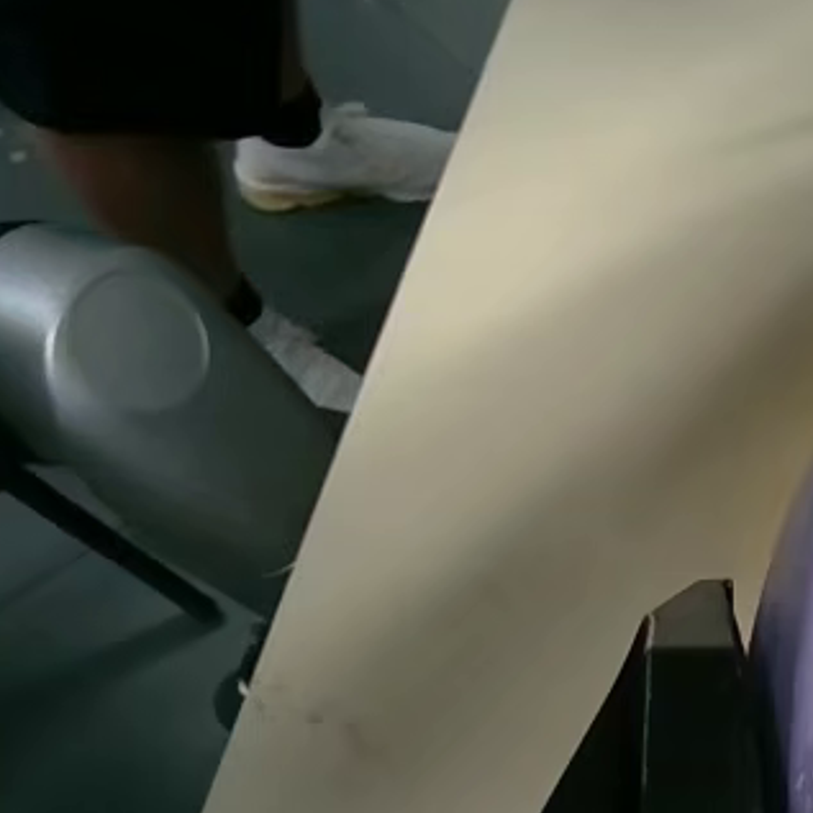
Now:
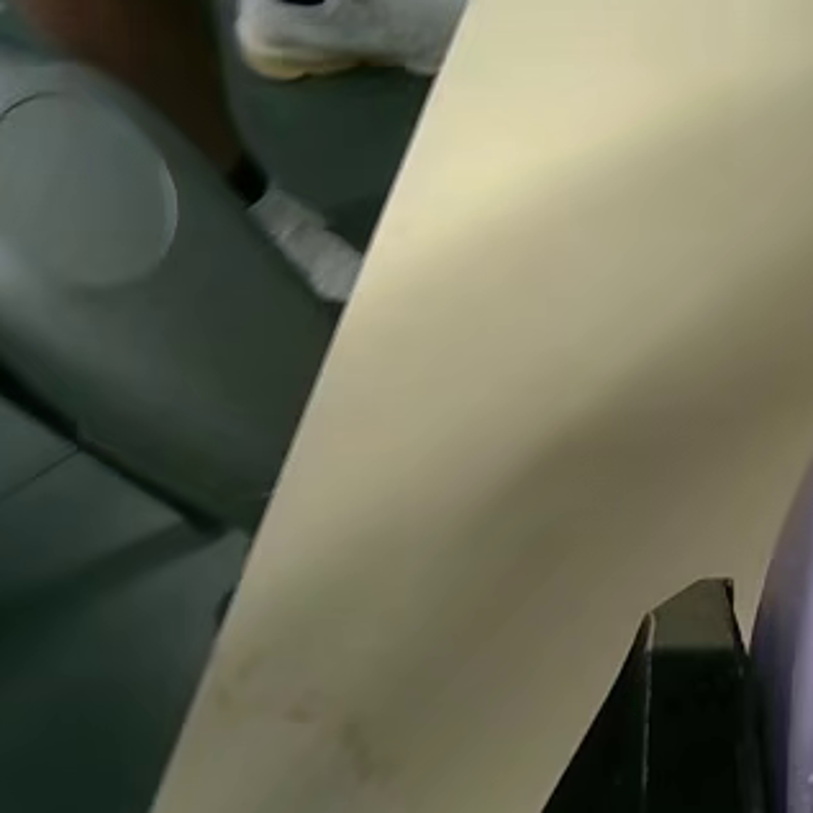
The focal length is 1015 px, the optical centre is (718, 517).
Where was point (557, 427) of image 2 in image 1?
[495, 505]
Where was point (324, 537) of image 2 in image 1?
[330, 587]
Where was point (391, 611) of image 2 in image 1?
[378, 637]
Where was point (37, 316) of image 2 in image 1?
[105, 436]
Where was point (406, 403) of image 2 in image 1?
[387, 492]
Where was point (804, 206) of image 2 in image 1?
[677, 341]
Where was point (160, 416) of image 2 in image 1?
[195, 510]
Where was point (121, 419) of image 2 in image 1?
[165, 513]
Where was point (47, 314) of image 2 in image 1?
[113, 434]
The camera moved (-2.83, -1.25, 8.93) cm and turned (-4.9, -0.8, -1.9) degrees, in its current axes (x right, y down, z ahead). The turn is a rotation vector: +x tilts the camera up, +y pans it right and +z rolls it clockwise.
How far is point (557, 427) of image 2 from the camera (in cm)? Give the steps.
Same point in image 1: (495, 505)
Lens distortion: small
Without the rotation = (495, 505) rotated by (4.9, 0.8, 1.9) degrees = (511, 411)
Shift in x = 511 - 557 = -46 px
Pixels from centre = 511 - 718 = -207 px
Depth = (focal length * move right - pixels from centre * move ahead) / shift = (1015 * (-2.83) - (-207) * 8.93) / (-46) = (-2872.45 - (-1848.51)) / (-46) = -1023.94 / (-46) = 22.3 cm
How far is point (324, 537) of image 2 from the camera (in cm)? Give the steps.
Same point in image 1: (330, 587)
Lens distortion: small
Without the rotation = (330, 587) rotated by (4.9, 0.8, 1.9) degrees = (346, 487)
Shift in y = 487 - 537 = -50 px
Pixels from centre = 487 - 517 = -30 px
Depth = (focal length * move down - pixels from centre * move ahead) / shift = (1015 * (-1.25) - (-30) * 8.93) / (-50) = (-1268.75 - (-267.9)) / (-50) = -1000.85 / (-50) = 20.0 cm
